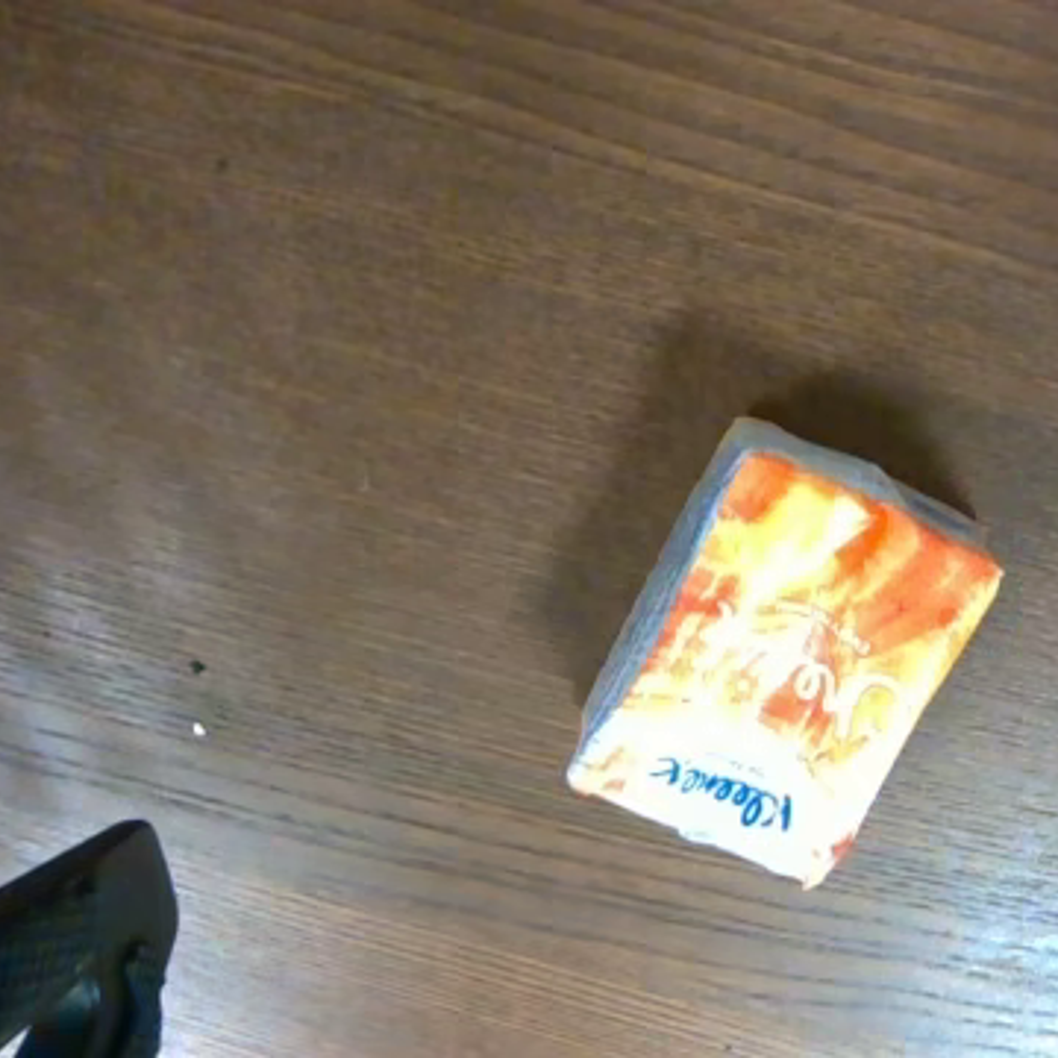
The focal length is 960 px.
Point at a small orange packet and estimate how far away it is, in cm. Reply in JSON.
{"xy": [812, 603], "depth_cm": 16.6}
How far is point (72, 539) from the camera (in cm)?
20.8
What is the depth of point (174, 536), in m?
0.205
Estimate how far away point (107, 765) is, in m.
0.225
